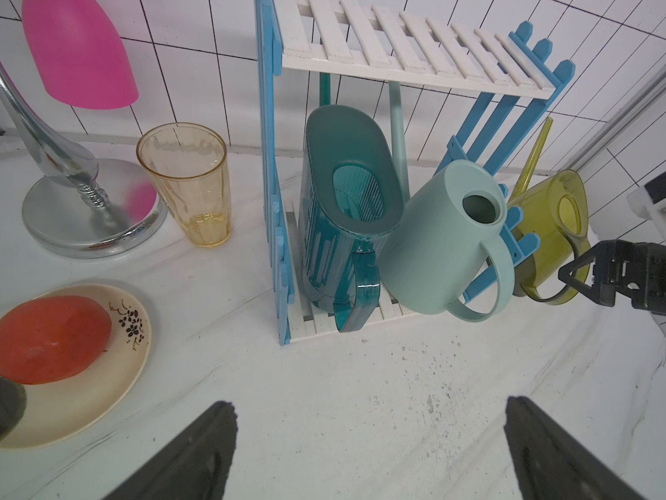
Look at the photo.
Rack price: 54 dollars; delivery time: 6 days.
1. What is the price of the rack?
54 dollars
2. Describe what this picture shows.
A marble-patterned counter against a white tiled wall holds a lamp with a pink shade, an amber glass, a plate with a red item on it, and a small blue and white rack with watering cans, with robot grippers in view.
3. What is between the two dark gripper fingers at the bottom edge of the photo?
Nothing, they are empty.
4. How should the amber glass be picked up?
Grip it gently around its sides and keep it upright so that it doesn't get dropped or tipped.
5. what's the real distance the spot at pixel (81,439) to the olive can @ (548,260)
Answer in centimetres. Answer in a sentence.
My estimate is 56.5 cm.
